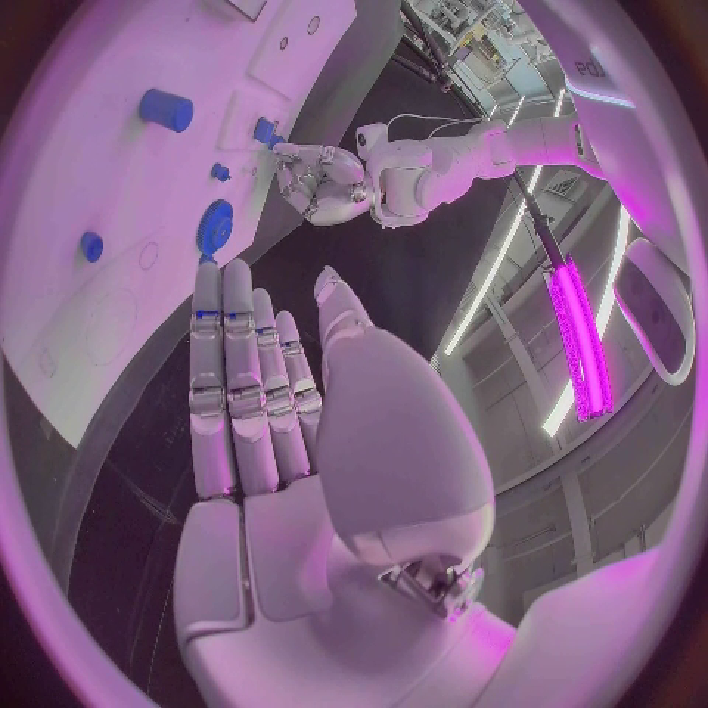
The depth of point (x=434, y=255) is 1.139m.
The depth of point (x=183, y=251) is 0.172m.
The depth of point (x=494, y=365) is 2.396m.
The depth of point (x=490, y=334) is 2.465m.
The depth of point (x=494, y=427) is 2.260m.
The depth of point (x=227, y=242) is 0.273m.
